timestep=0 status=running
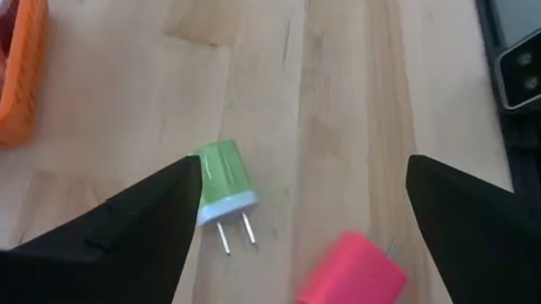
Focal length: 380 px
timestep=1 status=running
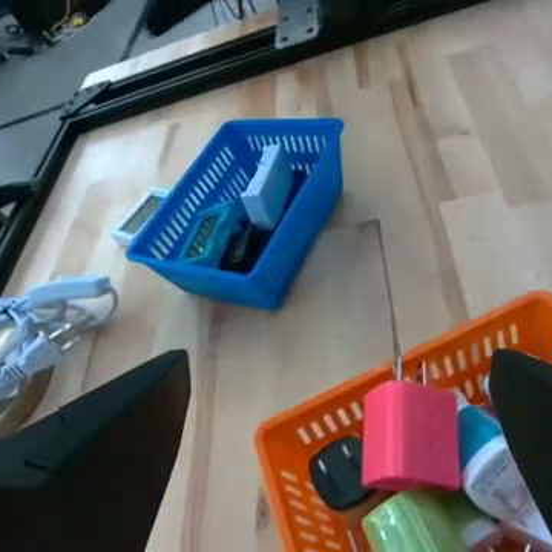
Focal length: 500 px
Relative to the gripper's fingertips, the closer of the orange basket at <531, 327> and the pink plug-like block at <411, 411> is the pink plug-like block.
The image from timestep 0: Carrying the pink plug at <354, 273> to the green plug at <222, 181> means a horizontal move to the left in the frame.
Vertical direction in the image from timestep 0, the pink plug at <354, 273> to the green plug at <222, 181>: up.
